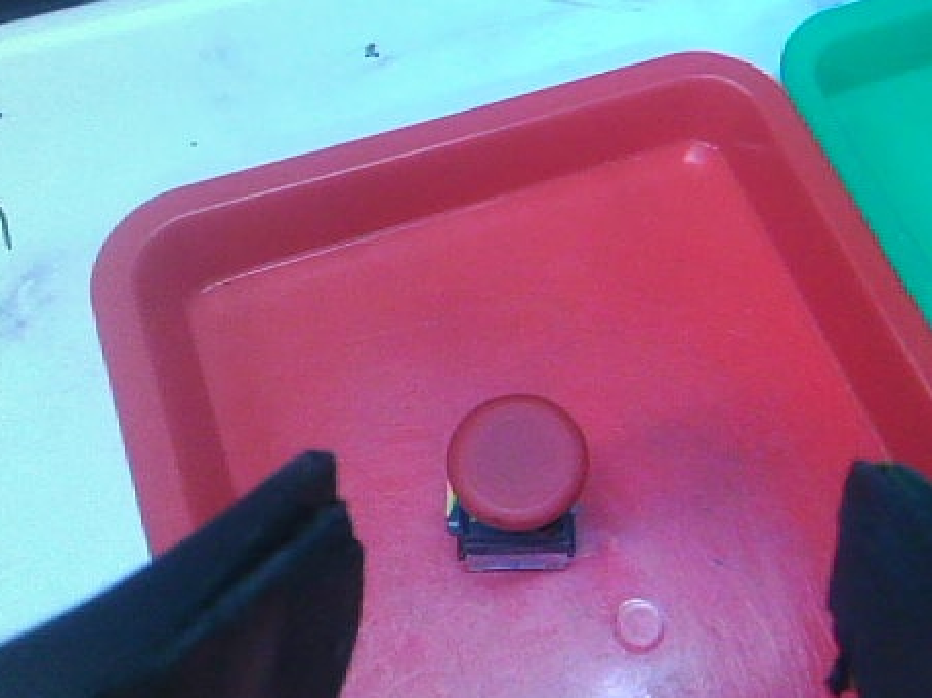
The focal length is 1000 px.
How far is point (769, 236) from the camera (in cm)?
39.7
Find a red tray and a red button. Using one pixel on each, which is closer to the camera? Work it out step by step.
Red tray: at (633, 246), depth ~ 39.2 cm
Red button: at (515, 461), depth ~ 26.9 cm
Depths: 26.9 < 39.2
Answer: red button
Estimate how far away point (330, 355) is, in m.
0.360
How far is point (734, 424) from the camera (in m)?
0.361
